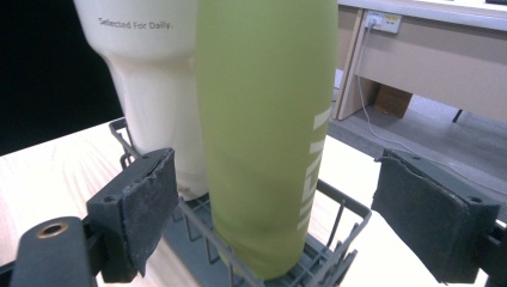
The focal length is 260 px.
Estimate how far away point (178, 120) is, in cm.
19.4
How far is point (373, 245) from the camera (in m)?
0.271
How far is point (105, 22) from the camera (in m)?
0.145
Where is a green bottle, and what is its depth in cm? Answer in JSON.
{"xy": [267, 62], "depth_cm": 10.0}
